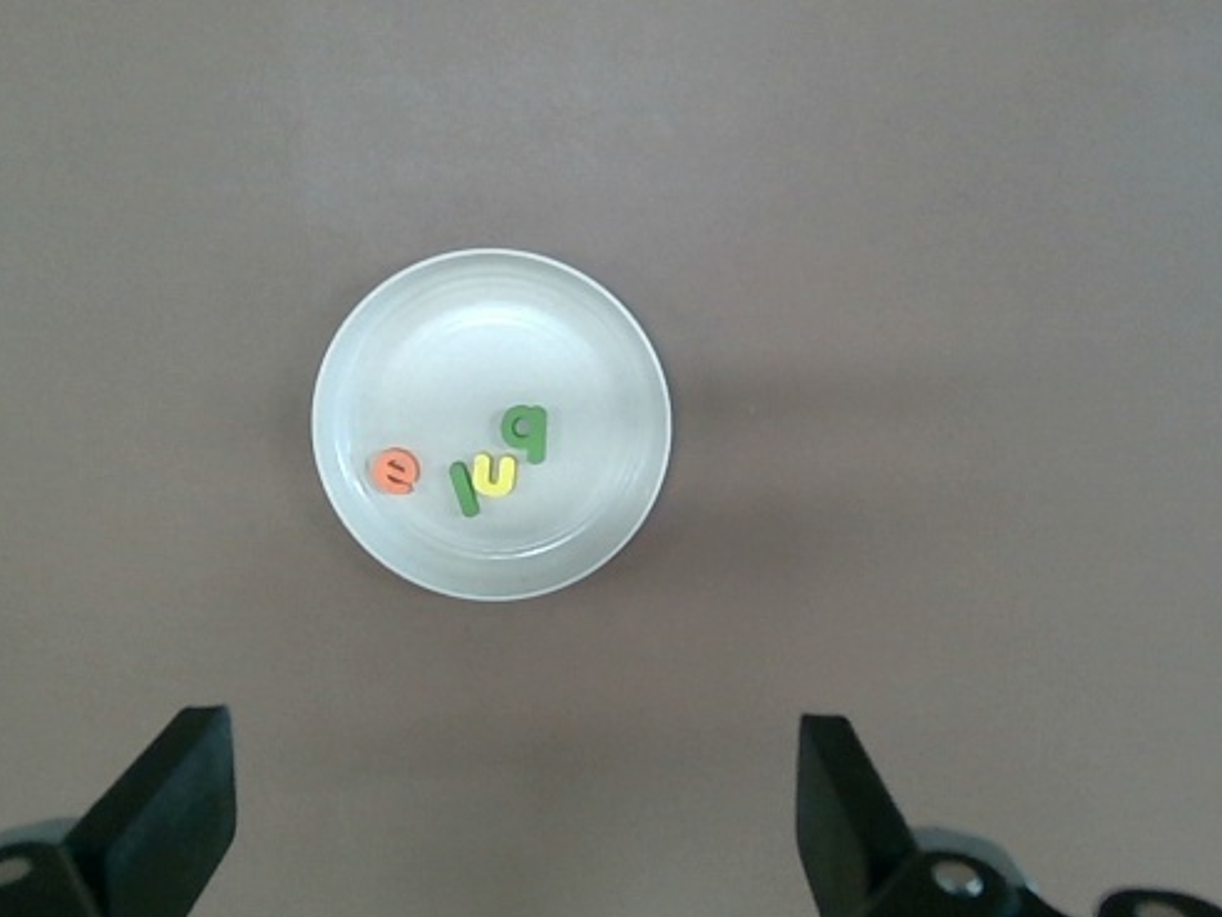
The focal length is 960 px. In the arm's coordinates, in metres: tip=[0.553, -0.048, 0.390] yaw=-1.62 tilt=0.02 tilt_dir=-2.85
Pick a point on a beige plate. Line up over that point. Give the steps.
Beige plate: pixel (505, 344)
Where the gripper would land: (557, 399)
Gap right in the image ~ -0.029 m
Gap up in the image ~ 0.032 m
Image right, in the arm's axes = (cos(yaw), sin(yaw)) = (cos(-1.62), sin(-1.62)) = (-0.049, -0.999)
Image up, in the arm's axes = (-sin(yaw), cos(yaw)) = (0.999, -0.049)
Move = gap right * image right + gap up * image up = -0.029 * (-0.049, -0.999) + 0.032 * (0.999, -0.049) = (0.033, 0.027) m
Goal = tip + move = (0.553, -0.048) + (0.033, 0.027) = (0.586, -0.021) m
Length of the move = sqrt(0.033**2 + 0.027**2) = 0.043 m
Lined up before moving (within 0.02 m)? 0.043 >= 0.02, so no
